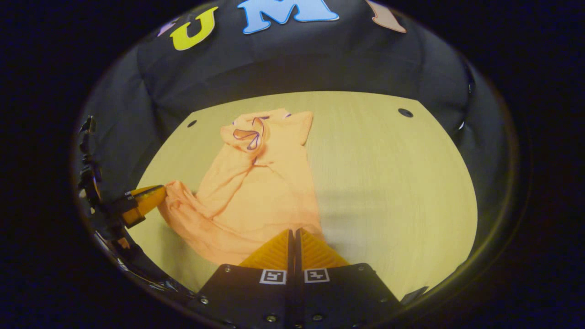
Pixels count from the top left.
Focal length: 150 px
Question: The spot at pixel column 302, row 126 and the spot at pixel column 239, row 246: which one is nearer to the camera?
A) the spot at pixel column 239, row 246
B) the spot at pixel column 302, row 126
Answer: A)

Question: How far off is the spot at pixel column 321, row 108 from the spot at pixel column 239, row 246?
A) 0.443 m
B) 0.741 m
Answer: A)

Question: For the spot at pixel column 321, row 108 and the spot at pixel column 216, row 169, how much farther from the camera is the first?
A) 0.109 m
B) 0.060 m
Answer: A)

Question: i need the depth for the spot at pixel column 331, row 238
A) 0.187 m
B) 0.096 m
C) 0.363 m
Answer: A)

